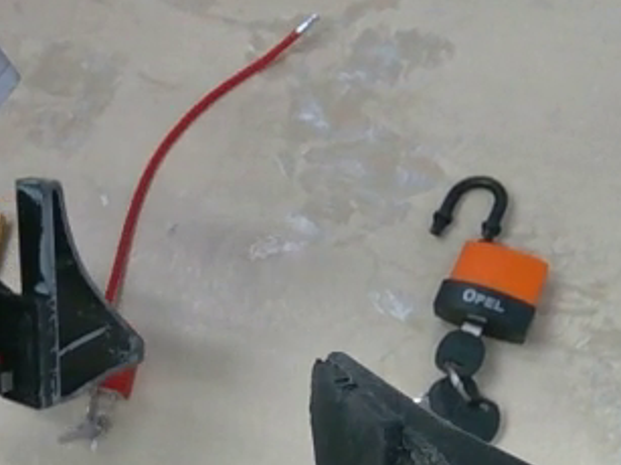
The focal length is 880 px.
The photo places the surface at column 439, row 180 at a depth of 51.0 cm.
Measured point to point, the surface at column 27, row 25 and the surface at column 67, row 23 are 3.4 cm apart.
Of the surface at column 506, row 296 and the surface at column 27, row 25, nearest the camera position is the surface at column 506, row 296.
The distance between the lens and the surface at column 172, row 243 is 52.4 cm.
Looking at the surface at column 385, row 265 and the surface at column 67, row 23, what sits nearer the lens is the surface at column 385, row 265.
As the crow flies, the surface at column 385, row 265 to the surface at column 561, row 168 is 10.4 cm.
